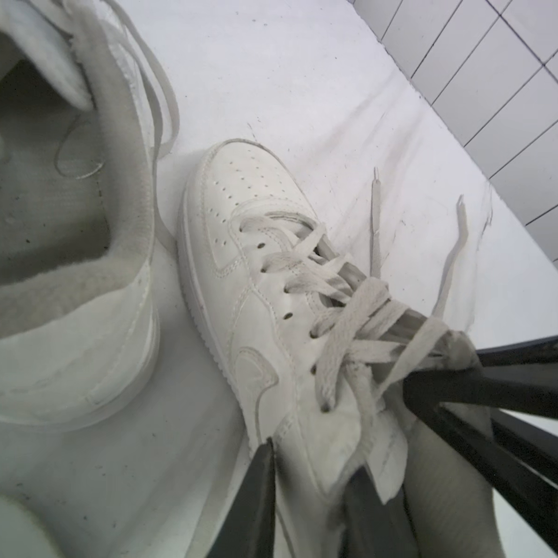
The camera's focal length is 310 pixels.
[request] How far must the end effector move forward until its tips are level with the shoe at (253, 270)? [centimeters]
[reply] 7.0 cm
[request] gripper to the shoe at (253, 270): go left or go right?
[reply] Left
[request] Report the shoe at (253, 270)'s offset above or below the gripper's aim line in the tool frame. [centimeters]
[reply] Up 2.5 cm
